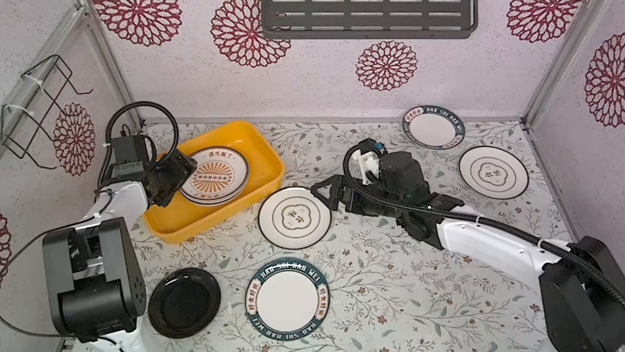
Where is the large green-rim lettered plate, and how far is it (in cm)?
(287, 299), 89.5 cm
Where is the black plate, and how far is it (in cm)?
(191, 296), 87.7 cm
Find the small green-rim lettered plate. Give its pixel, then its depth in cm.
(437, 128), 121.8 cm
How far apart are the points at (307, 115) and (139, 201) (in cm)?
68.6
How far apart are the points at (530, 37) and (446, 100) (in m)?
0.279
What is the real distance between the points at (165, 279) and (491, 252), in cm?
68.0
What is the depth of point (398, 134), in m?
1.215
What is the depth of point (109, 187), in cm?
66.8
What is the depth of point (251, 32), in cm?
107.0
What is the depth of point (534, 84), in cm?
120.6
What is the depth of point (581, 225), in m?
1.063
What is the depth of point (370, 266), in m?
0.951
